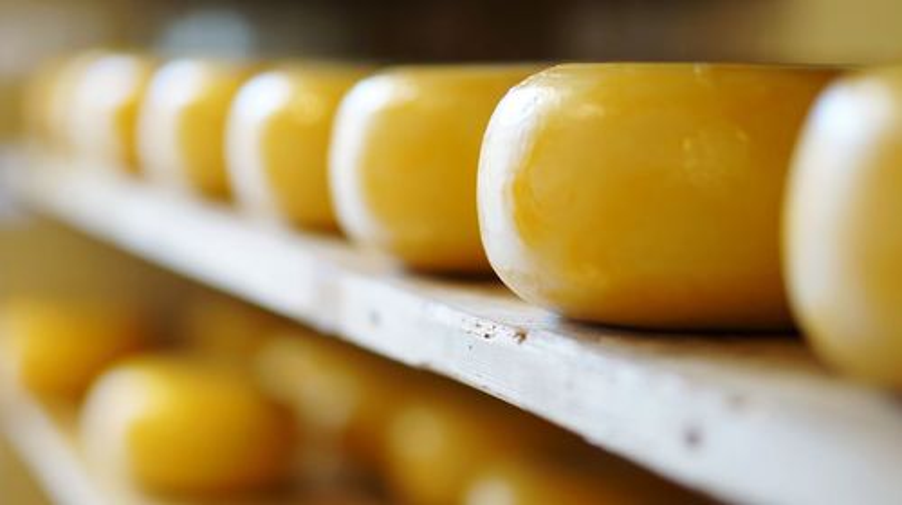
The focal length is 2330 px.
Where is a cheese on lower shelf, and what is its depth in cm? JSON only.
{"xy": [186, 428], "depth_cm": 252.0}
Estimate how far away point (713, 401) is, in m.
1.349
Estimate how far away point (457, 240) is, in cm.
177.2
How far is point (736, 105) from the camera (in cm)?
148.4
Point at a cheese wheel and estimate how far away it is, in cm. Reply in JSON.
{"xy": [644, 190], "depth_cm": 147.5}
